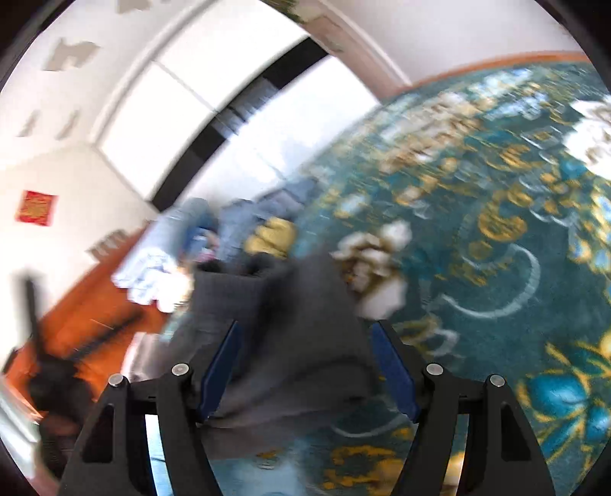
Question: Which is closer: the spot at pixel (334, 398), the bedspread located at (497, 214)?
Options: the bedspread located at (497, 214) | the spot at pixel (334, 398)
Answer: the spot at pixel (334, 398)

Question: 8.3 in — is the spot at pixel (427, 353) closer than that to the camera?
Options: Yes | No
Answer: Yes

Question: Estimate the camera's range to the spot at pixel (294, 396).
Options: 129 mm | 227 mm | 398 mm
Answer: 129 mm

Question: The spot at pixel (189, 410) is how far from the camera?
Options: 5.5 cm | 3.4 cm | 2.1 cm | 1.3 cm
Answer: 5.5 cm

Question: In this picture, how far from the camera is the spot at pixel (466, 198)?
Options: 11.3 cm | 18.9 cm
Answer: 18.9 cm

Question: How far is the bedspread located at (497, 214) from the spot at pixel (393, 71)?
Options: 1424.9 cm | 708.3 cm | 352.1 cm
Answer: 352.1 cm

